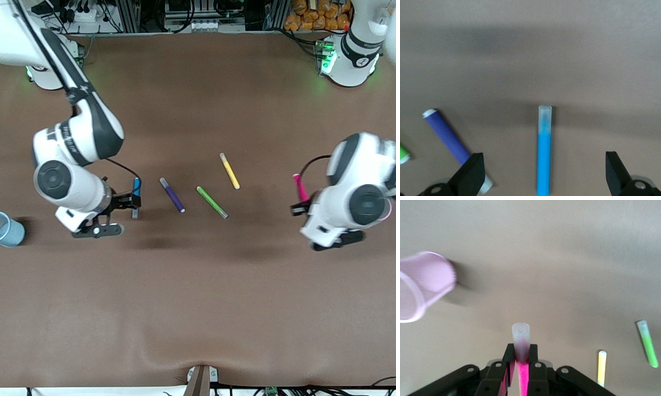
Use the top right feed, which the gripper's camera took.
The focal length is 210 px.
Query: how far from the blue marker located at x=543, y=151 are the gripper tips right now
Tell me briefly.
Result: The distance separating the blue marker located at x=543, y=151 from the fingertips is 9.2 cm.
